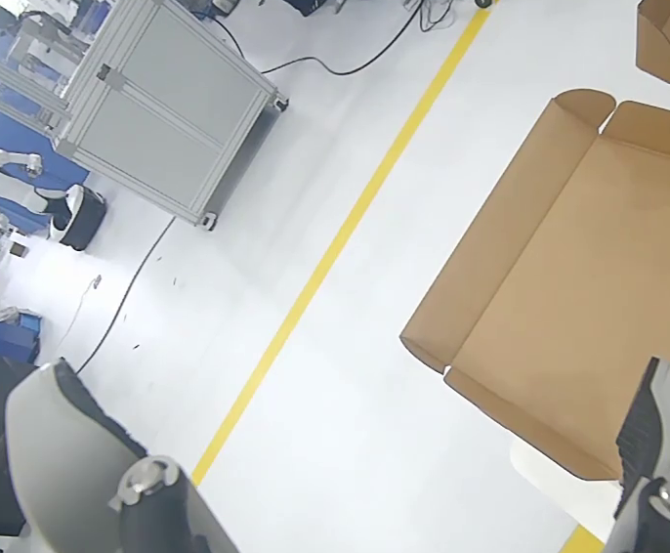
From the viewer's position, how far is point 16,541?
9.356 feet

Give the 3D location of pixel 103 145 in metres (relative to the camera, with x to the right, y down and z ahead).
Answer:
(-1.124, -0.633, 2.556)

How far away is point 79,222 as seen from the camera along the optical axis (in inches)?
161.47

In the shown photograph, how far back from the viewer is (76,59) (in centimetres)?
256.2

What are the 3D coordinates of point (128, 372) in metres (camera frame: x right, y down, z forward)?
(-1.172, 0.552, 2.794)

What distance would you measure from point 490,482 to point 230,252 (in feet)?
6.120

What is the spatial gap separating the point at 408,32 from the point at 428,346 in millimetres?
2153

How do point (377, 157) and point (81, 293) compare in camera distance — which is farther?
point (81, 293)

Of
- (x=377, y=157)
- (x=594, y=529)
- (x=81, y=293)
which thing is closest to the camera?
(x=594, y=529)

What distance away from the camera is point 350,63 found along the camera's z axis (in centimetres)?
251.8

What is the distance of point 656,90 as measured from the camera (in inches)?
47.76

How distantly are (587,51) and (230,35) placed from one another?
11.200ft

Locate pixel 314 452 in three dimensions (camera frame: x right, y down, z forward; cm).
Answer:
(-7.5, 60.3, 156.9)

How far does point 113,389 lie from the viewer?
111.94 inches

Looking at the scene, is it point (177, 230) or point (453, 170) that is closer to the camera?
point (453, 170)

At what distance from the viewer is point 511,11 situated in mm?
1810

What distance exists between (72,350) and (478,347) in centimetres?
374.7

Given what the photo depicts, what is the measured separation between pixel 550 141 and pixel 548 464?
33.8 cm

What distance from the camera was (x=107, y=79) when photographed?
2.456 m

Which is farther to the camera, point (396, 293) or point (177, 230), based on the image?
point (177, 230)

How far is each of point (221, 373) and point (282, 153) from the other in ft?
3.939

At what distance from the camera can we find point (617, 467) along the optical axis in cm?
35.4

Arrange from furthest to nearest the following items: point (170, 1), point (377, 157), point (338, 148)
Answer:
point (170, 1) > point (338, 148) > point (377, 157)
